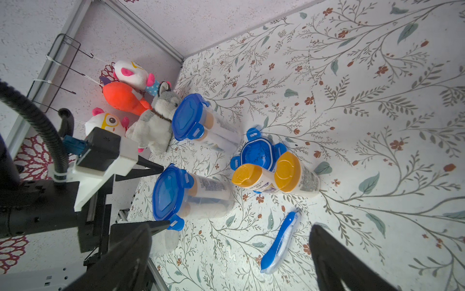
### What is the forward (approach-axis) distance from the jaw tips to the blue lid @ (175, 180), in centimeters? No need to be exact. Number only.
15

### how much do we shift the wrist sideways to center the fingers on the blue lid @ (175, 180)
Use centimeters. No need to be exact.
9 left

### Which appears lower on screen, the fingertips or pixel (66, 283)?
pixel (66, 283)

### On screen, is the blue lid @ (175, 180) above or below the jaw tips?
above

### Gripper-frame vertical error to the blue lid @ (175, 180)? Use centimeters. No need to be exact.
8 down

